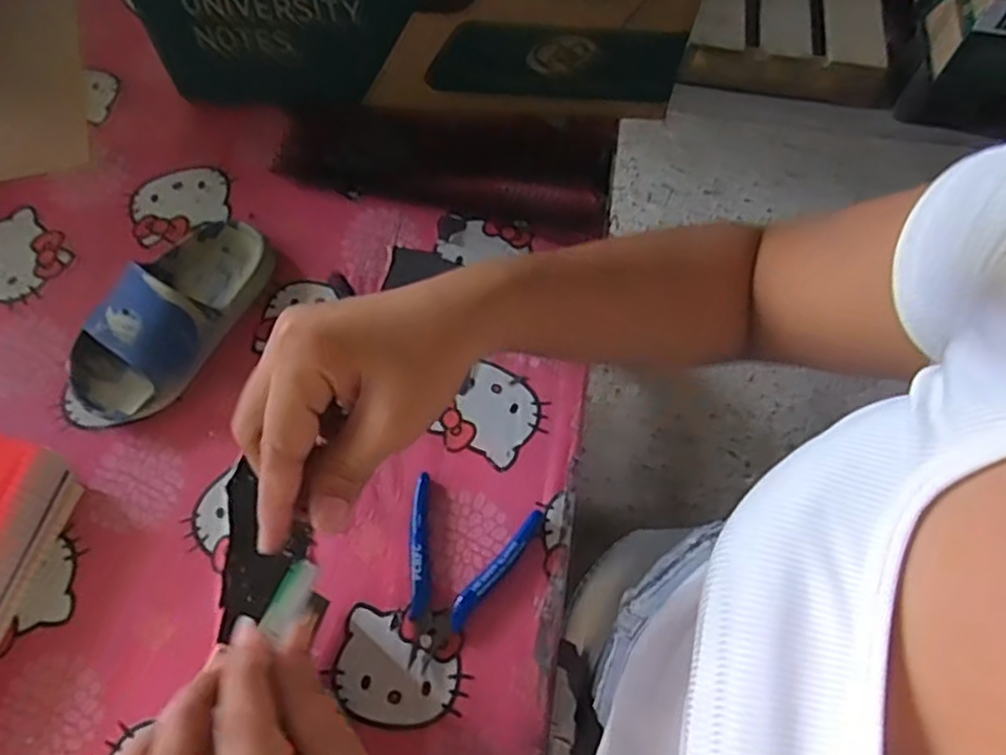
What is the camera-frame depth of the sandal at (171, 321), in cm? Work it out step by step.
Edge pixels: (241, 221), (88, 412)
True size across the line of sight ≈ 17.9 cm
Size in pixels = sqrt((241 - 88)^2 + (412 - 221)^2) = 245 px
Focal length ≈ 720 px
Depth = focal length * true size / size in pixels = 720 * 17.9 / 245 = 52.6 cm
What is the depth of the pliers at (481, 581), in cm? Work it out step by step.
Edge pixels: (429, 474), (429, 655)
True size across the line of sight ≈ 11.8 cm
Size in pixels = 655 - 474 = 181 px
Depth = focal length * true size / size in pixels = 720 * 11.8 / 181 = 46.9 cm
